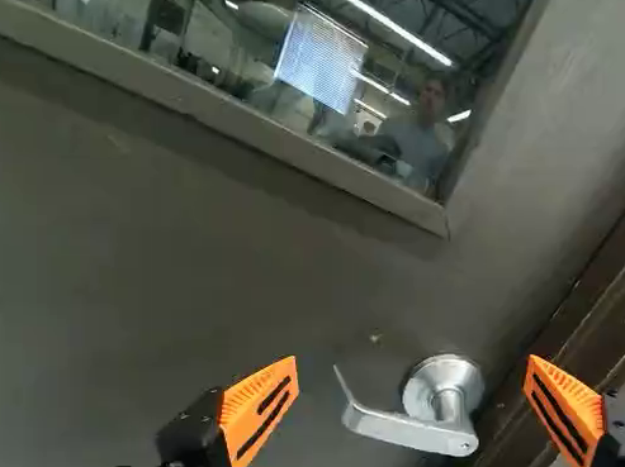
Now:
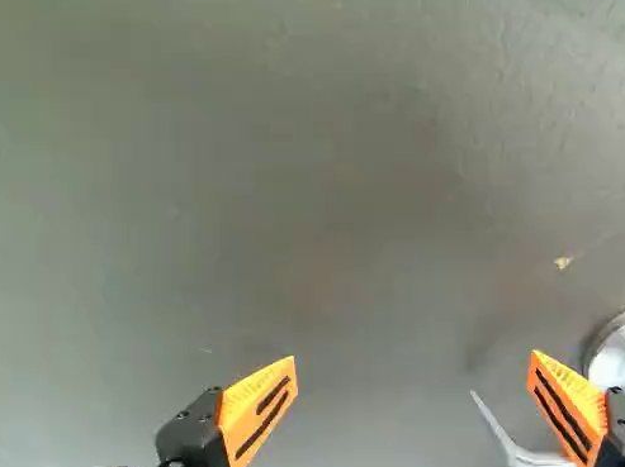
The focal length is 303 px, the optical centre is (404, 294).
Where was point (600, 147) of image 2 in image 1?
[380, 282]
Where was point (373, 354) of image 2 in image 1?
hidden
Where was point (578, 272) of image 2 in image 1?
[385, 343]
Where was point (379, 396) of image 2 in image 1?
hidden
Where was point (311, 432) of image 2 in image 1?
hidden
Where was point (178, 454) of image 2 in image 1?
on the gripper
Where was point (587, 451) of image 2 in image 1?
on the gripper
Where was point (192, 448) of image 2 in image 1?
on the gripper
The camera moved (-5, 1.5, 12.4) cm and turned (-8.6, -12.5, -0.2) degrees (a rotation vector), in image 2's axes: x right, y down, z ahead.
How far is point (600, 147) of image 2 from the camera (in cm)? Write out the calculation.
Same point in image 1: (380, 282)
Lens distortion: small
Corrected for the turn = (380, 282) rotated by (8.6, 12.5, 0.2) degrees = (447, 235)
Disparity in x = 447 - 600 = -153 px
Pixels from centre = 447 - 404 = 43 px
Depth = (focal length * move right - pixels from centre * move ahead) / disparity = (303 * (-5) - 43 * 12.4) / (-153) = (-1515 - 533.2) / (-153) = -2048.2 / (-153) = 13.4 cm
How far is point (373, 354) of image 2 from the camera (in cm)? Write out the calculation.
Same point in image 1: hidden, so can't triangulate
Depth ≈ 20.2 cm
